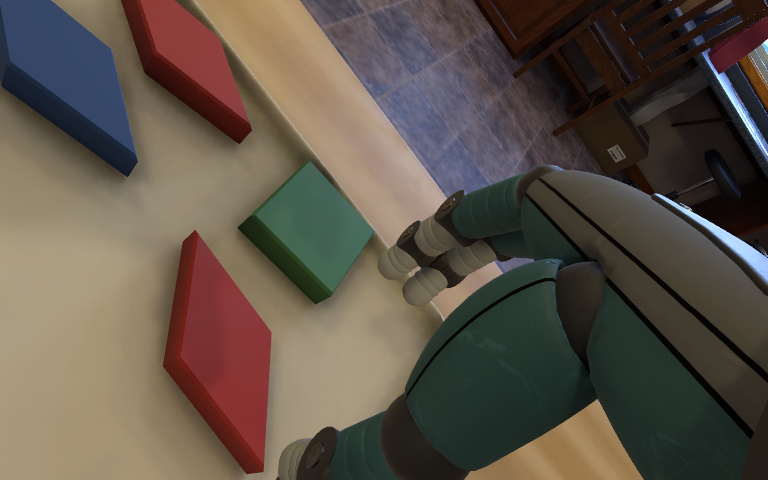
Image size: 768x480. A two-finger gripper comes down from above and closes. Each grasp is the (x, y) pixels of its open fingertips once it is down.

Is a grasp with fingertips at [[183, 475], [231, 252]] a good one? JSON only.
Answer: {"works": true}

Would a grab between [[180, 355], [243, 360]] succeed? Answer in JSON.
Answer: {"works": false, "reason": "too_narrow"}

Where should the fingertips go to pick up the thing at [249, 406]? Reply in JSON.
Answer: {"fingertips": [[133, 345], [278, 359]]}

